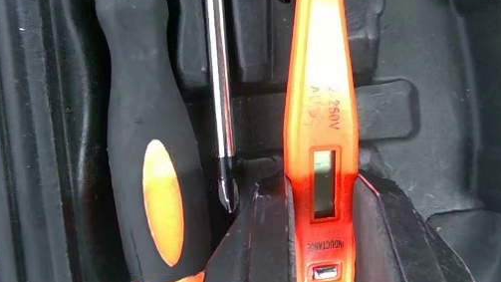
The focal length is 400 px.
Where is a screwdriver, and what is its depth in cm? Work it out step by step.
Position in the image: (153, 182)
Endpoints: (107, 122), (186, 110)
Span in pixels = sqrt((186 - 107)**2 + (122 - 110)**2) = 80 px
Physical span ~ 1.9 cm
Distance from the camera = focal length * physical span / span in pixels = 400 * 1.9 / 80 = 9.5 cm
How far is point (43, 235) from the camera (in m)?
0.090
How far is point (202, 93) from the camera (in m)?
0.104
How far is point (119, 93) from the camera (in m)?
0.096
